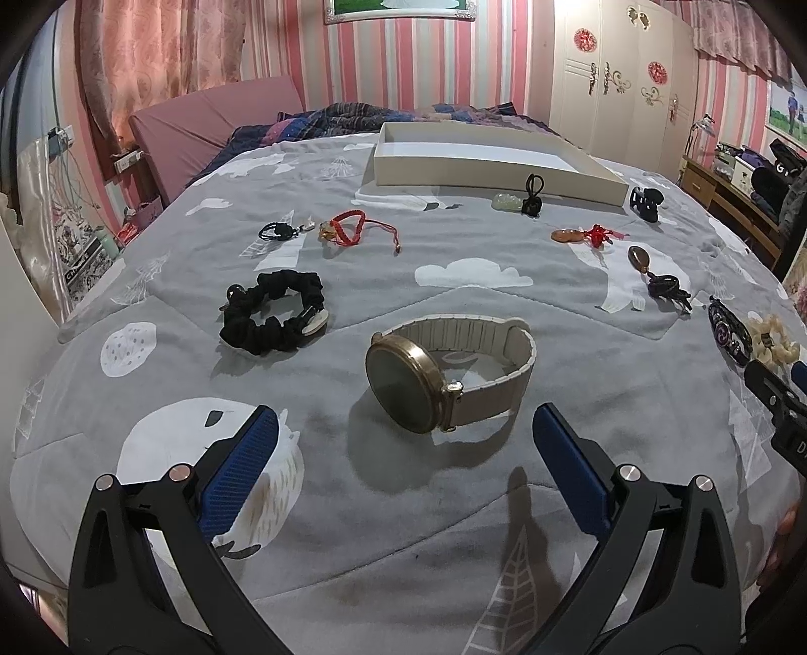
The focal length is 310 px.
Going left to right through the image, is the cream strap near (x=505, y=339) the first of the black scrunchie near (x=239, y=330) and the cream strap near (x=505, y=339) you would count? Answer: no
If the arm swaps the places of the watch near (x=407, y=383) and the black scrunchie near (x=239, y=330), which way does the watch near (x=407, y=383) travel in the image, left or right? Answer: left
